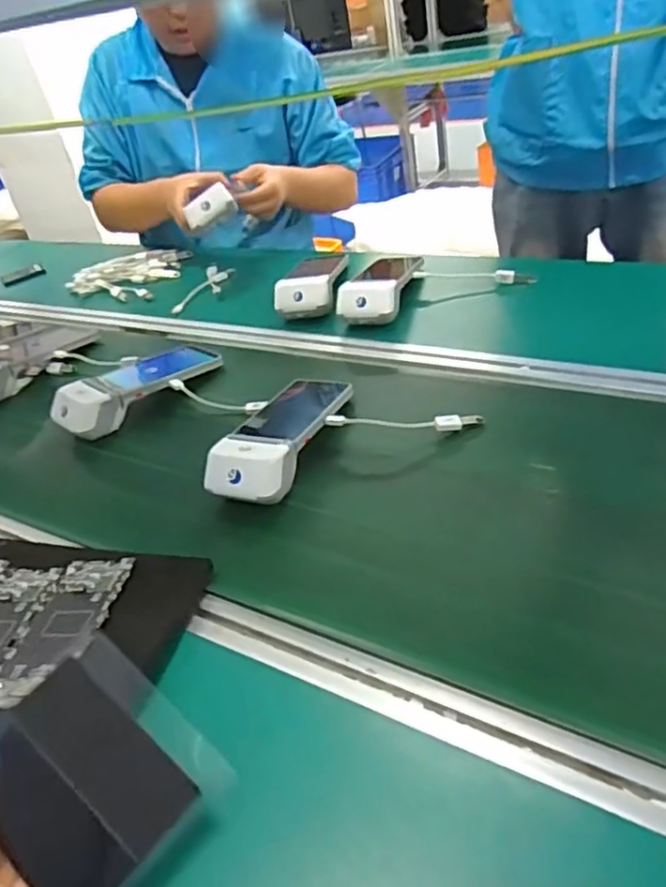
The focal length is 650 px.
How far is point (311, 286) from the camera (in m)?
1.03
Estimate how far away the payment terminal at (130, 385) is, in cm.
86.5
